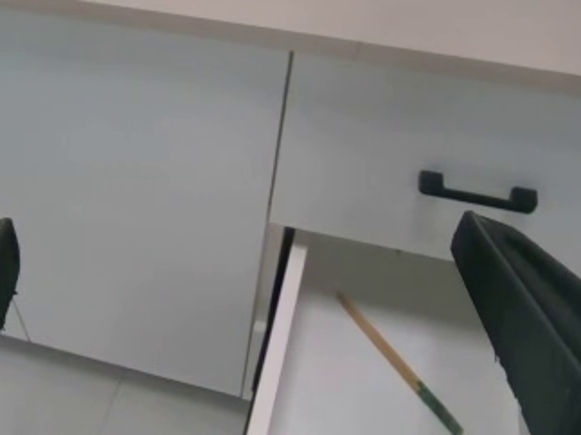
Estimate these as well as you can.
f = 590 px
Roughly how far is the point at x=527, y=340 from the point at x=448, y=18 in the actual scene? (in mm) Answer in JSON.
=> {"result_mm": 476}
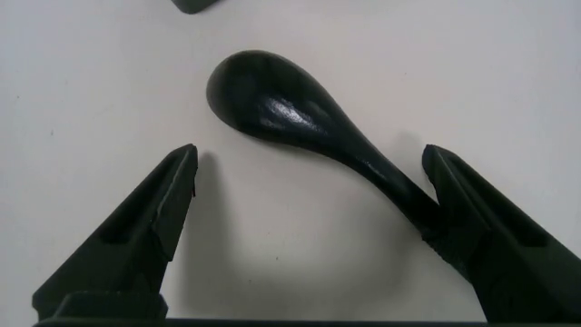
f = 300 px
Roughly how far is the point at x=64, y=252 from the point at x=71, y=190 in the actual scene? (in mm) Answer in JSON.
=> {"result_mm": 28}
